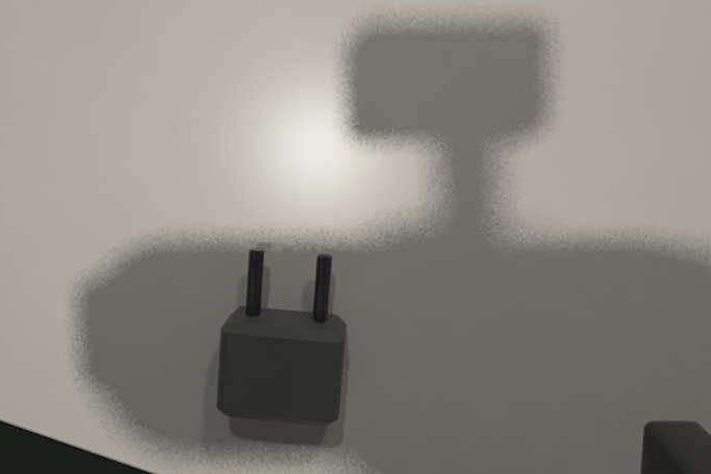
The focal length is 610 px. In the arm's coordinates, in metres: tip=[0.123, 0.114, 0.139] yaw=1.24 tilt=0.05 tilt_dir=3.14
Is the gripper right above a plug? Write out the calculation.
Plug: pixel (282, 356)
Spot straight below the gripper: (325, 317)
Gap right in the picture ~ -0.011 m
Gap up in the picture ~ -0.009 m
Picture right, in the arm's axes = (cos(yaw), sin(yaw)) = (cos(1.24), sin(1.24)) = (0.325, 0.946)
Picture up, in the arm's axes = (-sin(yaw), cos(yaw)) = (-0.946, 0.325)
Move = gap right * picture right + gap up * picture up = -0.011 * (0.325, 0.946) + (-0.009) * (-0.946, 0.325) = (0.005, -0.013) m
Goal = tip + move = (0.123, 0.114) + (0.005, -0.013) = (0.128, 0.101) m
Distance to move = sqrt(0.005**2 + (-0.013)**2) = 0.014 m
Lined up (within 0.02 m)? 0.014 < 0.02, so yes
